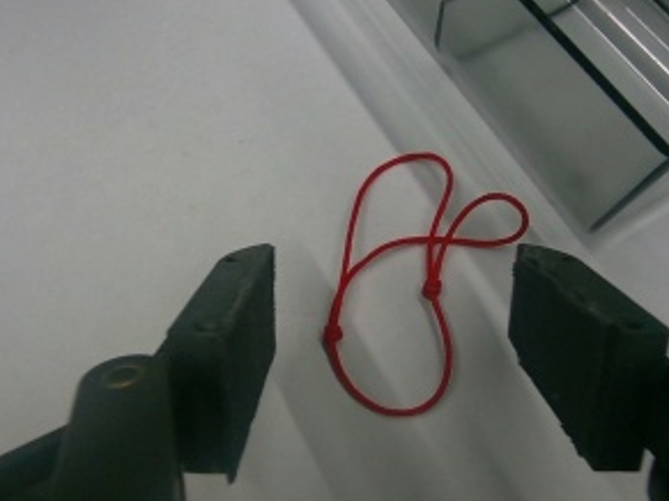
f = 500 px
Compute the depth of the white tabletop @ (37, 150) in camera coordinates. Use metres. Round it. 0.14 metres
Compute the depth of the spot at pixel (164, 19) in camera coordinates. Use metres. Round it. 0.16 metres
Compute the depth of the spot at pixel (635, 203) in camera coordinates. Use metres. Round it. 0.10 metres
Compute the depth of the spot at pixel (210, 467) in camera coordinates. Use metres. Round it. 0.07 metres
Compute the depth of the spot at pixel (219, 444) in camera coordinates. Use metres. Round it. 0.07 metres
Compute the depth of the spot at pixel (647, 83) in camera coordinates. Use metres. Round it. 0.13 metres
